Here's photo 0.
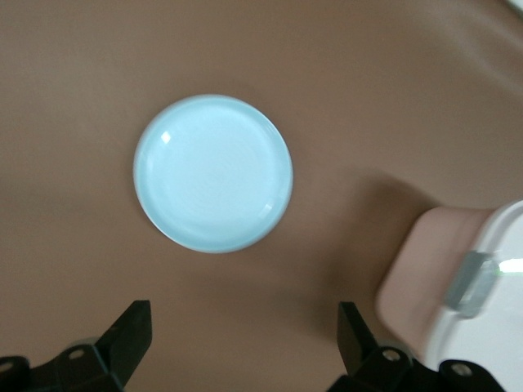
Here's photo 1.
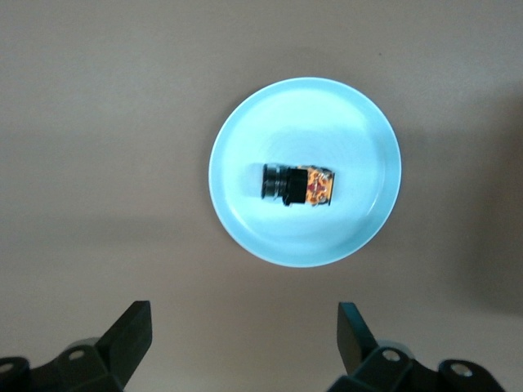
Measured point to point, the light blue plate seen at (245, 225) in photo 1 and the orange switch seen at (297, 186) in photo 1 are 0.073 meters apart.
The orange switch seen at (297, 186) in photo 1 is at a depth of 0.297 meters.
